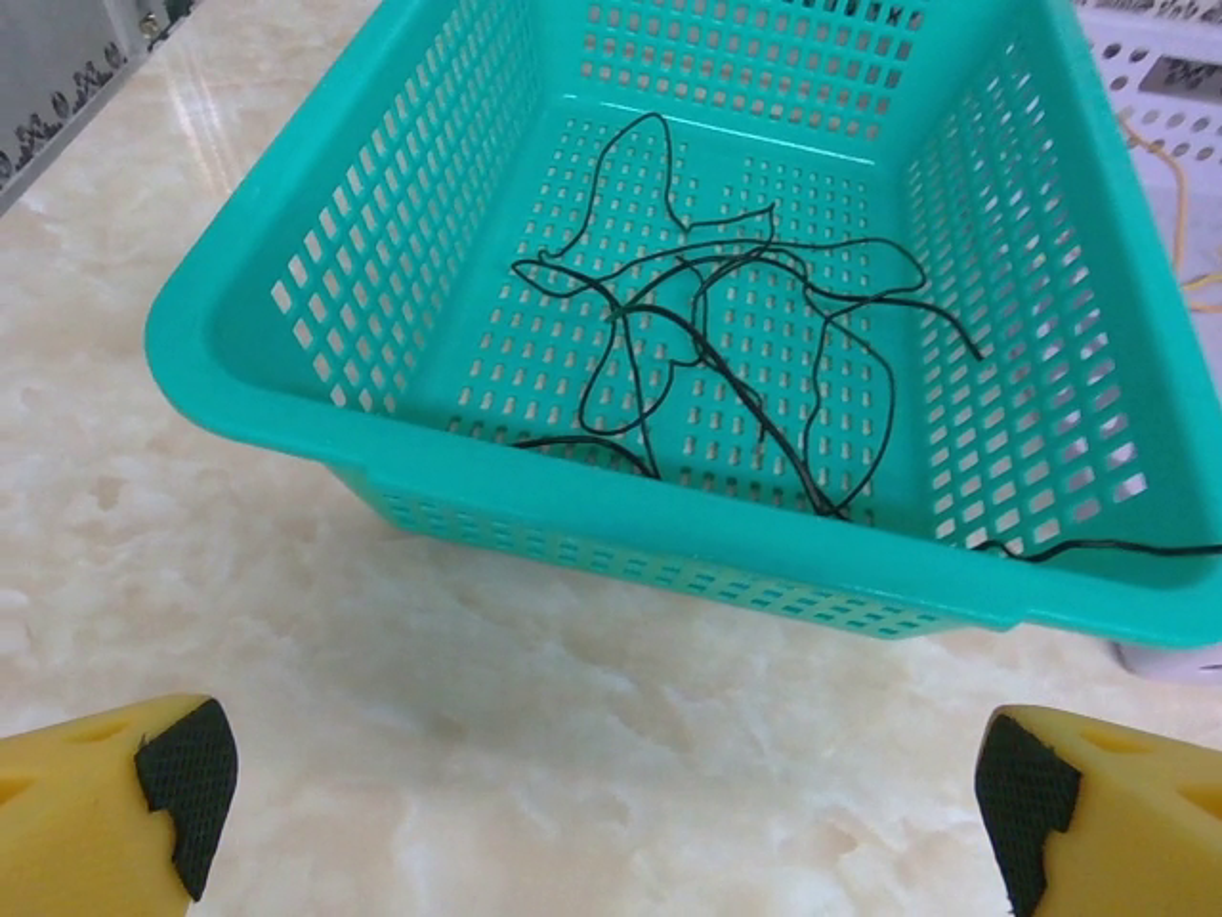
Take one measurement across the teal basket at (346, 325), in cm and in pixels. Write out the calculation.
Real span ≈ 27.1 cm
Edge pixels: (149, 322), (1188, 322)
Span in the image = 1188 − 149 = 1039 px
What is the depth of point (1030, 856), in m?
0.084
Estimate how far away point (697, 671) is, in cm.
24.7
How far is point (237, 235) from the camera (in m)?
0.187
